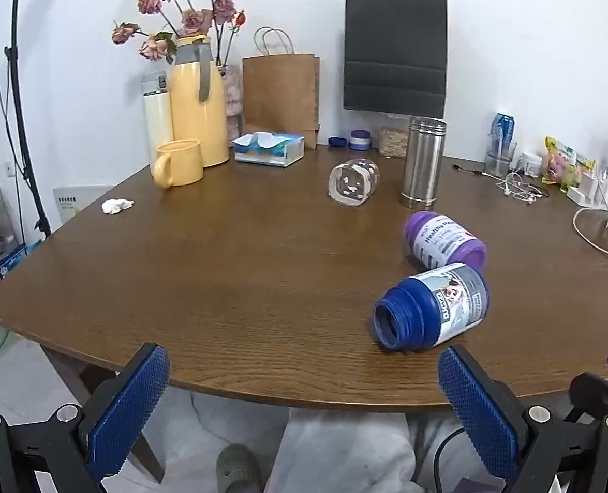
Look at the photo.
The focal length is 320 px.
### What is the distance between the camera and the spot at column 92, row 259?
36.8 cm.

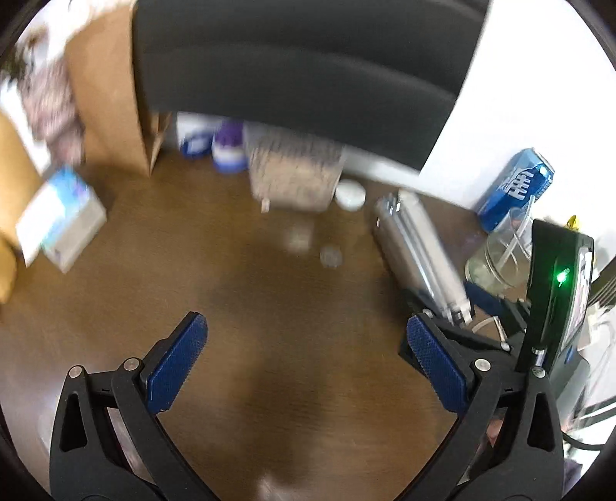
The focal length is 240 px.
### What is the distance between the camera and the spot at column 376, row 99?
12.5 cm.

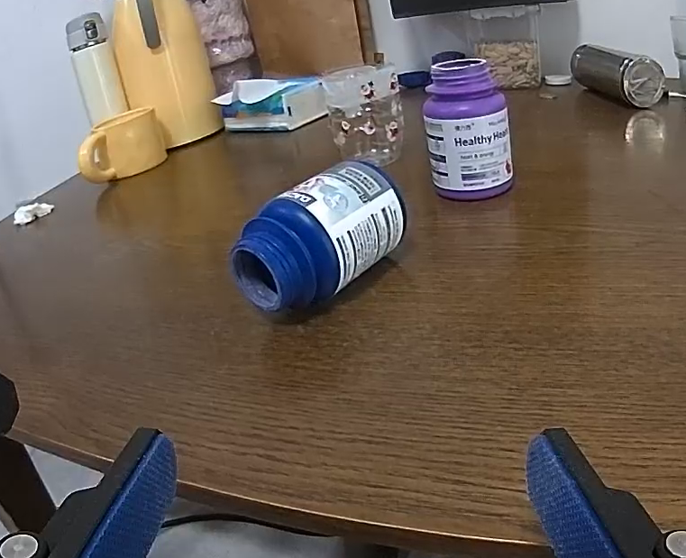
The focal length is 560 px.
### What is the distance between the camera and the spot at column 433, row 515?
17.5 cm.

